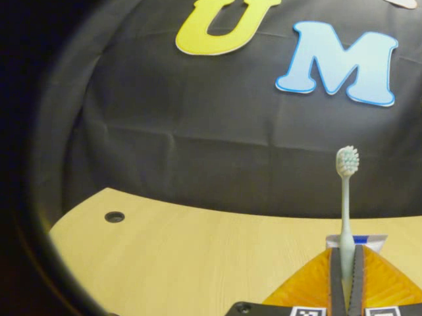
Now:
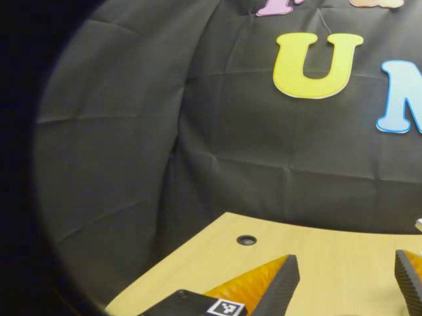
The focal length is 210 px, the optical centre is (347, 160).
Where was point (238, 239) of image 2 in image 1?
[106, 216]
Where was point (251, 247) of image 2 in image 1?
[116, 224]
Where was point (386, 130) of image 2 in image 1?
[287, 89]
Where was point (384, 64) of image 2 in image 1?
[298, 24]
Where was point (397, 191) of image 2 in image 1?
[296, 163]
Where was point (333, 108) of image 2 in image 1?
[231, 67]
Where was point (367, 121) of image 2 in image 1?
[266, 79]
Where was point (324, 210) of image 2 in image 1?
[211, 187]
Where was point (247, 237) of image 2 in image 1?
[116, 214]
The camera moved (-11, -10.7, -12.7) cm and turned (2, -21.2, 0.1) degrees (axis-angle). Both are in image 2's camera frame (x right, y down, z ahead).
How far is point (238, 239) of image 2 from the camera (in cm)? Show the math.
Match in image 1: (106, 216)
Lens distortion: too large to triangulate
Depth ≈ 52.1 cm
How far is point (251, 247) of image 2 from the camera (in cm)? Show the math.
Match in image 1: (116, 224)
Lens distortion: too large to triangulate
Depth ≈ 50.4 cm
